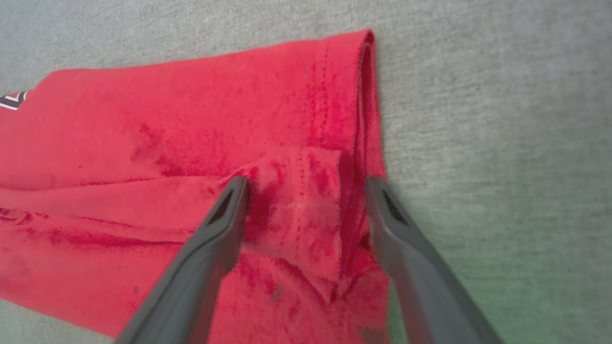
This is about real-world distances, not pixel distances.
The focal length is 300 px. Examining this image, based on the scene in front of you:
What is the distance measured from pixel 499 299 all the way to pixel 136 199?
142 millimetres

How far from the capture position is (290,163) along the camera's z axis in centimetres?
10.1

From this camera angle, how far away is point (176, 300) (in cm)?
6.4

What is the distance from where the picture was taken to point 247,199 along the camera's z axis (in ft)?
0.339

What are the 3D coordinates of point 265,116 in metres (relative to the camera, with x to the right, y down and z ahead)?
(-0.016, -0.022, 0.116)

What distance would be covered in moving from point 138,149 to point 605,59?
0.173 meters

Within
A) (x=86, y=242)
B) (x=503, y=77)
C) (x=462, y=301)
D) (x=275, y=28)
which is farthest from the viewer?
(x=86, y=242)

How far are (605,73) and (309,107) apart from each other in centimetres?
8.9

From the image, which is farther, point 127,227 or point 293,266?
point 127,227

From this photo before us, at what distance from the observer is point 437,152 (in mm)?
97

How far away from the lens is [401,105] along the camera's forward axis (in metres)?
0.102

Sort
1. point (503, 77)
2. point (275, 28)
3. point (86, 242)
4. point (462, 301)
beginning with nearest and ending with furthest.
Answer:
point (462, 301) < point (503, 77) < point (275, 28) < point (86, 242)

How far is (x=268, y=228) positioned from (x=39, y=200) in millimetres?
152

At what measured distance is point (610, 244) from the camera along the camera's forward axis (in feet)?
0.258

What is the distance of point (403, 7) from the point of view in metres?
0.105

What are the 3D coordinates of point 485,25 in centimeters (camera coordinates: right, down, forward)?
(5.8, -4.7, 9.4)

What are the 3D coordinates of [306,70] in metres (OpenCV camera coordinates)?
(0.000, -0.038, 0.110)

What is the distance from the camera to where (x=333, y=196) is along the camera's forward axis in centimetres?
9.6

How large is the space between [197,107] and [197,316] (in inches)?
3.55

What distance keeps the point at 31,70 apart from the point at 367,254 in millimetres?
280

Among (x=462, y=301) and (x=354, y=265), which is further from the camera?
(x=354, y=265)

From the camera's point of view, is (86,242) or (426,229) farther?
(86,242)

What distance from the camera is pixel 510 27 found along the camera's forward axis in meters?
0.092
